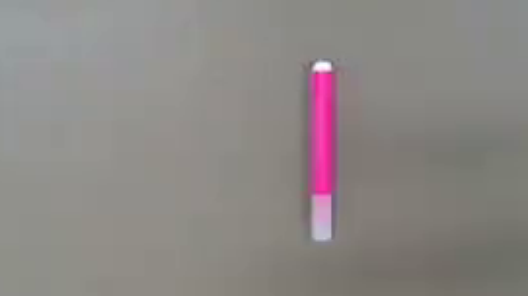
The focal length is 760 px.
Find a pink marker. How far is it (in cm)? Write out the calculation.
Pixel: (322, 73)
Edge pixels: (322, 61), (322, 240)
Span in the image = 240 − 61 = 179 px
True span ≈ 13.3 cm
Depth = focal length × true span ÷ span in the image = 760 × 13.3 ÷ 179 = 56.5 cm
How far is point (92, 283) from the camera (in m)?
0.59
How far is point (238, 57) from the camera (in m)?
0.56
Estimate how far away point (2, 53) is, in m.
0.56
